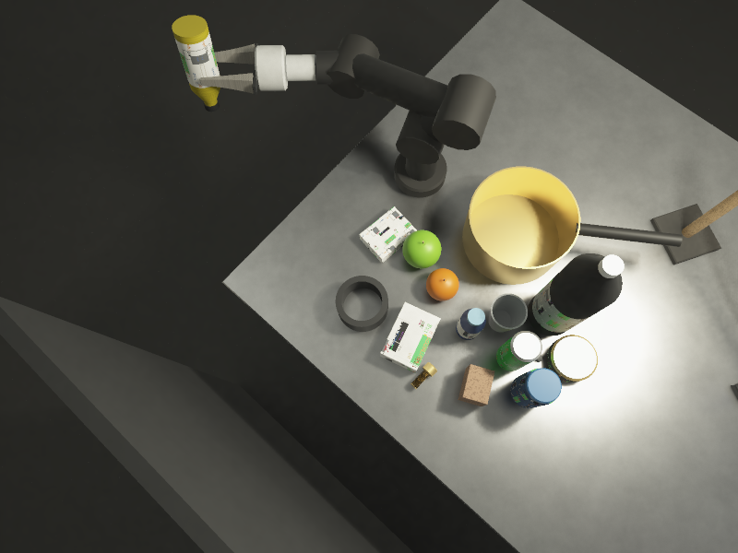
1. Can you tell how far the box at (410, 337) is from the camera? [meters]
1.030
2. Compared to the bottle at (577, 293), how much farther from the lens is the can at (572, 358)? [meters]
0.179
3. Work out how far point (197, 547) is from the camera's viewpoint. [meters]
1.635
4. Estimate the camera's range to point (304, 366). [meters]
1.776
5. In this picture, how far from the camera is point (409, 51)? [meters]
2.097
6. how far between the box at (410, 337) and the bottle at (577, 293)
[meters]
0.317
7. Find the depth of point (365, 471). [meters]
1.681
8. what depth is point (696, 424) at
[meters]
1.010
